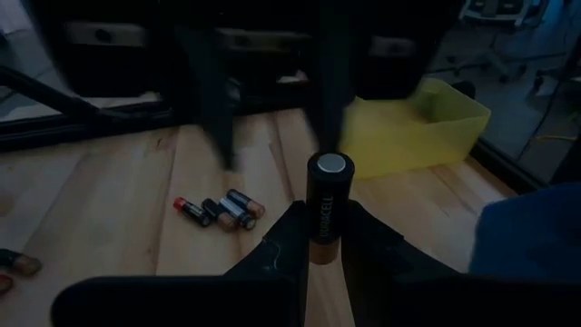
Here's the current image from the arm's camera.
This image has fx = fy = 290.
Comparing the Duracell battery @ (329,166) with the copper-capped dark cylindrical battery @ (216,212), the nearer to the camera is the Duracell battery.
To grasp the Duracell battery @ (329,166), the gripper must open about 0.013 m.
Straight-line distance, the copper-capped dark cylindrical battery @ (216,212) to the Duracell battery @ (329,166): 0.242 m.
